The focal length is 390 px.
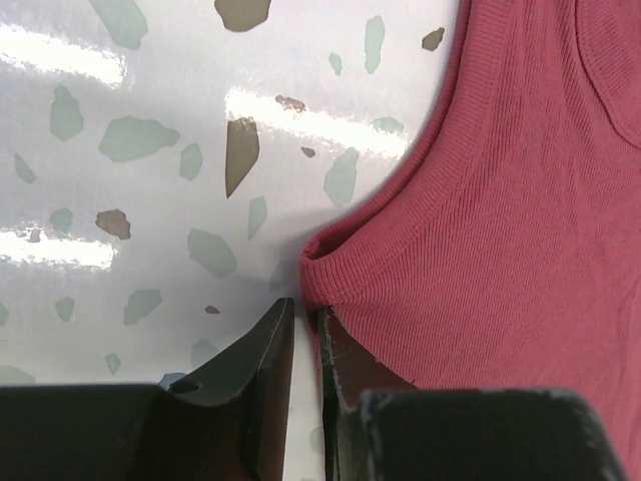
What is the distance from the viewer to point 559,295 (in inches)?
7.99

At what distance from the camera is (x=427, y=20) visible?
5.39 inches

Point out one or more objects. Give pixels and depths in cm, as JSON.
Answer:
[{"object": "puckered red hem", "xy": [331, 263], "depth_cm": 14.5}]

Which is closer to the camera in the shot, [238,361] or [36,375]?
[238,361]

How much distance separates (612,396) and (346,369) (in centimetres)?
25.4

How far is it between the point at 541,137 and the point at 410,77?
0.234 feet

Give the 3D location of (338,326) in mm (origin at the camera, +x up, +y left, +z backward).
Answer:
(-24, -3, -113)

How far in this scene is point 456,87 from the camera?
145 millimetres

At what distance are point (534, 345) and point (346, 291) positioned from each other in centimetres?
12.2

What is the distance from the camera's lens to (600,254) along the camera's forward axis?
0.205m

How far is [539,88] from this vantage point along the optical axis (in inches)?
6.34

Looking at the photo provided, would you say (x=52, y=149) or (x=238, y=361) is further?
(x=52, y=149)

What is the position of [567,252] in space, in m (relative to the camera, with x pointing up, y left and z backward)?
(-0.004, -0.122, -0.196)

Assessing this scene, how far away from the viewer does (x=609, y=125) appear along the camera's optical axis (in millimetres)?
180

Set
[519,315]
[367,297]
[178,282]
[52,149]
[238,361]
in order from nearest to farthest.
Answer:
[238,361], [52,149], [178,282], [367,297], [519,315]

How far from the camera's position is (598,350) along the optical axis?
229mm

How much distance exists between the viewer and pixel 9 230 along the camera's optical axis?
0.374ft

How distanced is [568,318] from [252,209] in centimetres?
18.2
